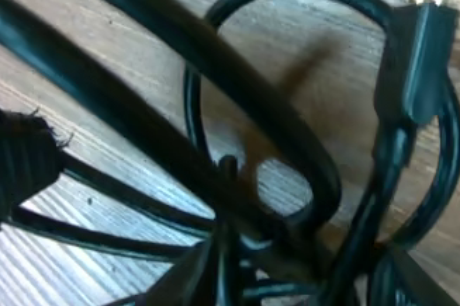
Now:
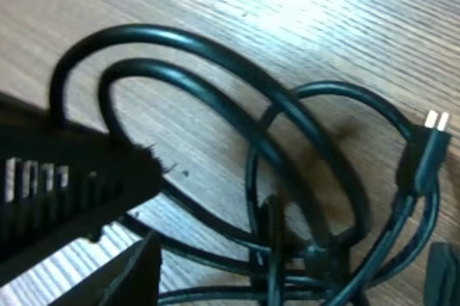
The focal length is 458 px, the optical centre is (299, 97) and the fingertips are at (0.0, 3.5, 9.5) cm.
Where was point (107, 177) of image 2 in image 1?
out of view
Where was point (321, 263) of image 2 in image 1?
[271, 262]
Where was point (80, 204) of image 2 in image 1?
out of view
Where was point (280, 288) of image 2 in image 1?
[235, 299]
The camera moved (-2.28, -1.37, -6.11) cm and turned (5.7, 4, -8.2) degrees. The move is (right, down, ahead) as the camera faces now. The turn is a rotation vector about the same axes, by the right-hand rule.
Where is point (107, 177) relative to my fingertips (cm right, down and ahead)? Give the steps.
In image 1: out of view, so can't triangulate
Estimated depth ≈ 16.2 cm
Right of the camera = (x - centre x) * depth / focal length = (107 - 299) * 16.2 / 458 = -6.8 cm
Down from the camera = (y - centre y) * depth / focal length = (177 - 97) * 16.2 / 458 = 2.8 cm
Offset = (right, down, depth) - fingertips = (-6.8, 2.8, 16.2) - (0.0, 3.5, 9.5) = (-6.8, -0.7, 6.7) cm
Is that point where the fingertips would close? no
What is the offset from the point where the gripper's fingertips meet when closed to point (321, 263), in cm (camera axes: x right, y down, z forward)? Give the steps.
In image 1: (271, 262)
Lens distortion: small
Without the rotation = (271, 262) rotated by (-5.7, -4, 8.2) degrees = (209, 309)
Parallax in x = 209 - 321 = -112 px
Pixels from centre = 209 - 299 = -90 px
Depth = (focal length * move right - pixels from centre * move ahead) / parallax = (458 * (-2.28) - (-90) * (-6.11)) / (-112) = (-1044.24 - 549.9) / (-112) = -1594.14 / (-112) = 14.2 cm
Right of the camera = (x - centre x) * depth / focal length = (321 - 299) * 14.2 / 458 = 0.7 cm
Down from the camera = (y - centre y) * depth / focal length = (263 - 97) * 14.2 / 458 = 5.1 cm
Offset = (right, down, depth) - fingertips = (0.7, 5.1, 14.2) - (0.0, 3.5, 9.5) = (0.7, 1.6, 4.7) cm
Is that point where the fingertips would close? no
